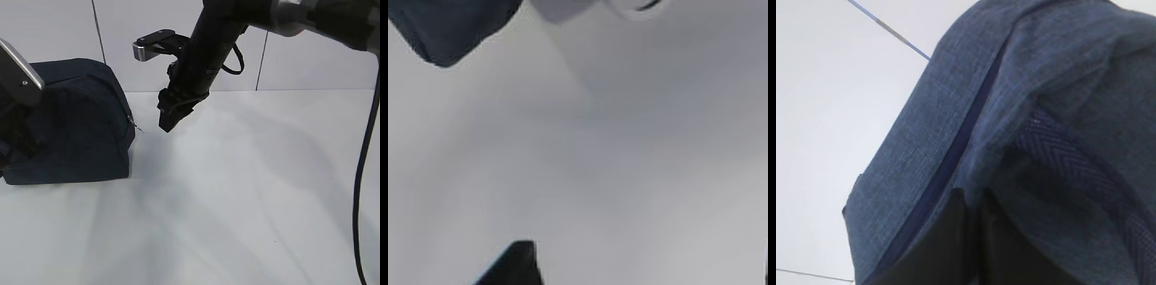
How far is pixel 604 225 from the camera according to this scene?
10.50 inches

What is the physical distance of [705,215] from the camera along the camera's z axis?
258 millimetres

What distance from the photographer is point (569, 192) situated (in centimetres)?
27.0

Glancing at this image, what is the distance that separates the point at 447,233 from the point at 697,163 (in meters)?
0.103

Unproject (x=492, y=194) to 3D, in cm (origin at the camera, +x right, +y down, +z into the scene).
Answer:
(-3.3, 2.0, 27.7)

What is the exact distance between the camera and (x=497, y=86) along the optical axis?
27.7 cm

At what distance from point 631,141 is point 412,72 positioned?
92 millimetres

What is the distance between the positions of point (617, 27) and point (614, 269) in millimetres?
93

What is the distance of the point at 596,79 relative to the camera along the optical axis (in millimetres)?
267

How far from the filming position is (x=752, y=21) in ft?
0.829

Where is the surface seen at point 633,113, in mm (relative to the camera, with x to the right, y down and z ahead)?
(22, -11, 264)

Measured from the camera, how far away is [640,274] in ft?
0.866

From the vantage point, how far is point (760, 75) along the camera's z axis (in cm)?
25.2

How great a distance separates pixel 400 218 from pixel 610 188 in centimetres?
8.6

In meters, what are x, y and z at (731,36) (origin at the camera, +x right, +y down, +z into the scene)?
(0.057, -0.040, 0.254)

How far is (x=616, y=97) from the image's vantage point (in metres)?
0.266

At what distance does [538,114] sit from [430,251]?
0.070 meters

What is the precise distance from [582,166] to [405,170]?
0.072 metres
